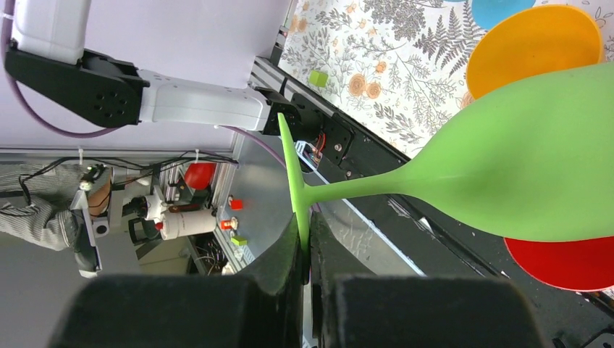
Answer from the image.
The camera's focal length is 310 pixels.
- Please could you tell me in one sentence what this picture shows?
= It shows a close view from a robot's gripper of a green goblet, with orange, red and blue vessels, a floral-patterned surface and another robot arm around it.
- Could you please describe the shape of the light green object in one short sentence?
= It has a rounded, elongated cup that narrows to a thin stem with a flat base, like a goblet.
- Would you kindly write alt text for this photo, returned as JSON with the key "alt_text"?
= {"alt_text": "A robot gripper at the base of a light green goblet, with colorful vessels on a floral-patterned surface and a white and black robot arm nearby."}
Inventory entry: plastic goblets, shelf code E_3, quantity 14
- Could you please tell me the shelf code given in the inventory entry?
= Shelf code E_3
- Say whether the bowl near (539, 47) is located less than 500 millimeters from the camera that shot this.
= yes
